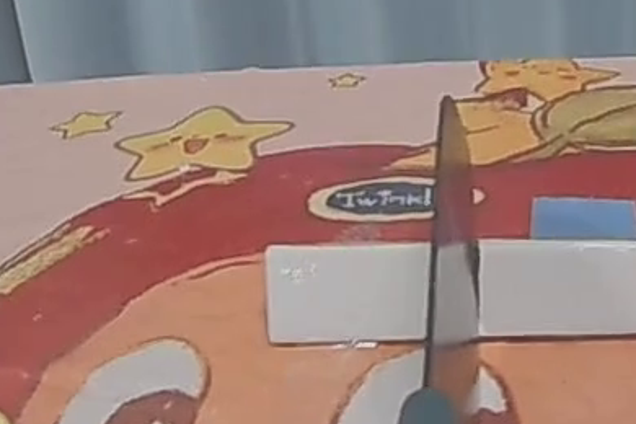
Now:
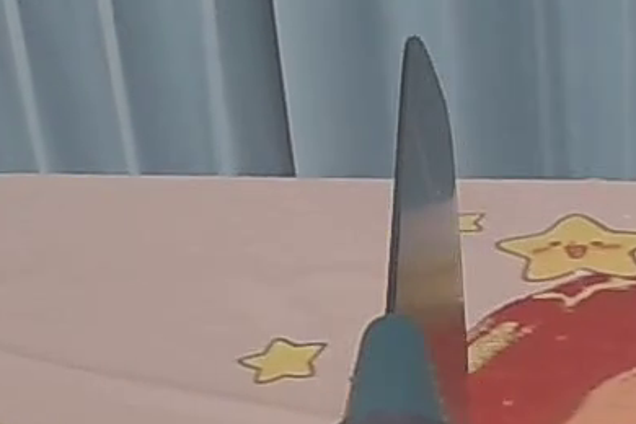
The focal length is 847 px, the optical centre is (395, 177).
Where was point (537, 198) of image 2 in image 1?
[181, 91]
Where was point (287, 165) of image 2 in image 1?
[28, 82]
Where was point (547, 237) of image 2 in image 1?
[171, 132]
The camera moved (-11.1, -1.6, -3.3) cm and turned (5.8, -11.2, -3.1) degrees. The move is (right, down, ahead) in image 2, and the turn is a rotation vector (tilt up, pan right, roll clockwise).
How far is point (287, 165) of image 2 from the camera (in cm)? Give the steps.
Match in image 1: (28, 82)
Lens distortion: too large to triangulate
Depth by eye: about 115.2 cm
